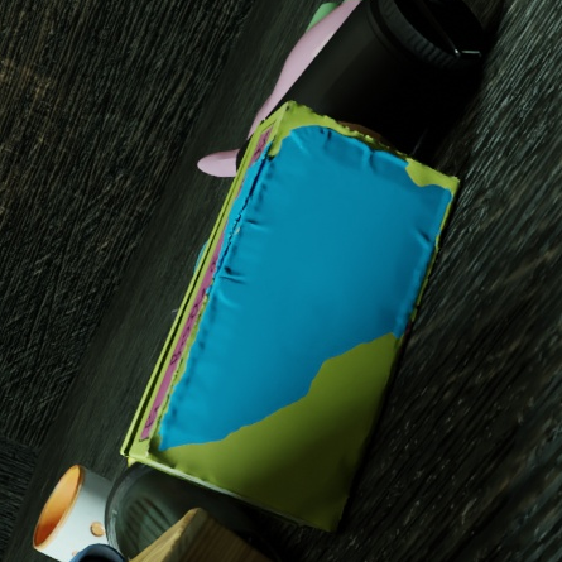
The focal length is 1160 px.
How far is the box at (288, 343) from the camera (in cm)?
66.8
